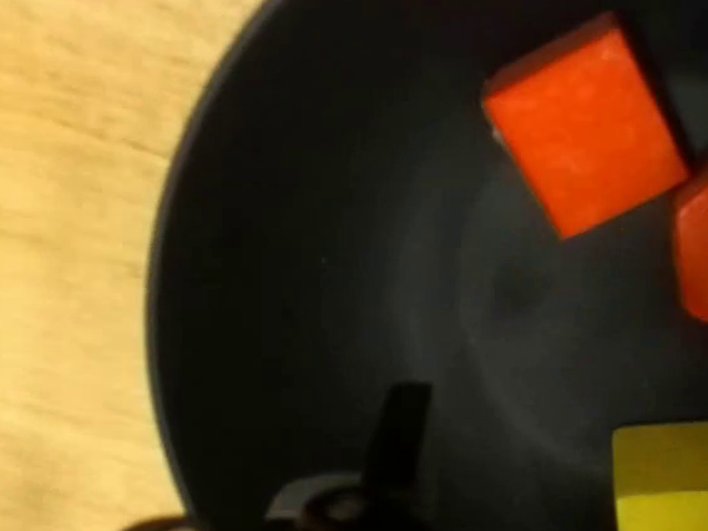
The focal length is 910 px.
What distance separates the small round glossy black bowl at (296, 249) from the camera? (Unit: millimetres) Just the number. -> 169
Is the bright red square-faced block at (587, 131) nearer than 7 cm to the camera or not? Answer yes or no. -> no
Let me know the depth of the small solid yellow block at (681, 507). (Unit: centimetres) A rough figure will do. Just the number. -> 18
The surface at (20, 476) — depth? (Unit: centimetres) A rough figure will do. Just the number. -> 26
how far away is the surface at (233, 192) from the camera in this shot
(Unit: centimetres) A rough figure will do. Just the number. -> 15
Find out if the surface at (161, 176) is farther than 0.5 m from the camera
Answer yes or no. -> no
